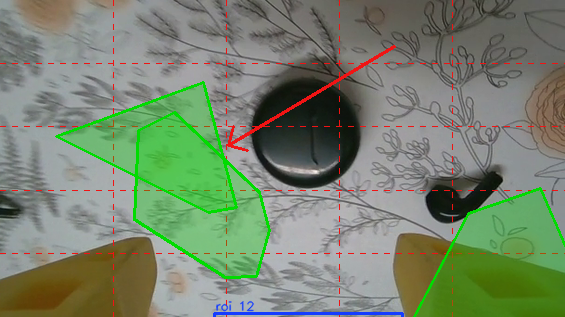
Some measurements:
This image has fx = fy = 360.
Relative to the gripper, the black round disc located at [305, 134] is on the right.
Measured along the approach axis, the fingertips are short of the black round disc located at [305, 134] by 2.6 in.
